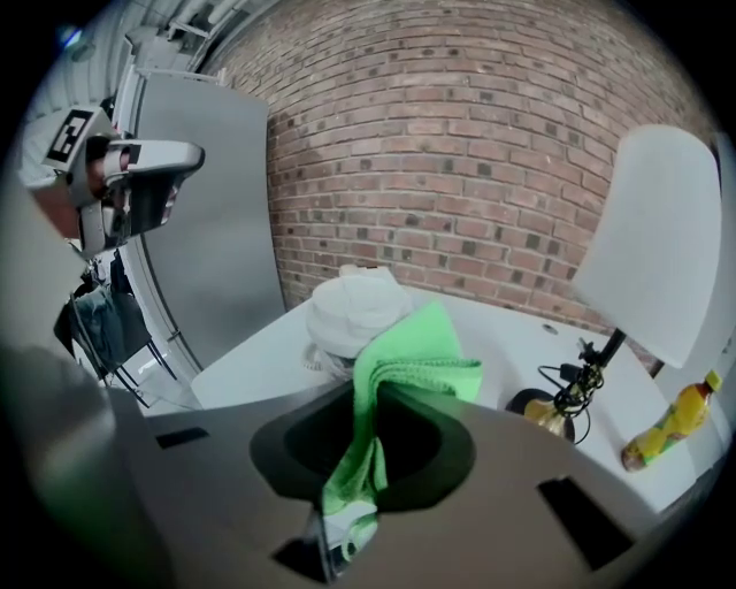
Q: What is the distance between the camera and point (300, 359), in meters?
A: 0.309
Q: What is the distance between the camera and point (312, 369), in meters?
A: 0.289
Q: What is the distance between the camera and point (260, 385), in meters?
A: 0.247
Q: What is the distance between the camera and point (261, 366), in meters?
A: 0.283
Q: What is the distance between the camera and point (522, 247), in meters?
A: 0.419
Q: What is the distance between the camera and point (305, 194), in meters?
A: 0.632
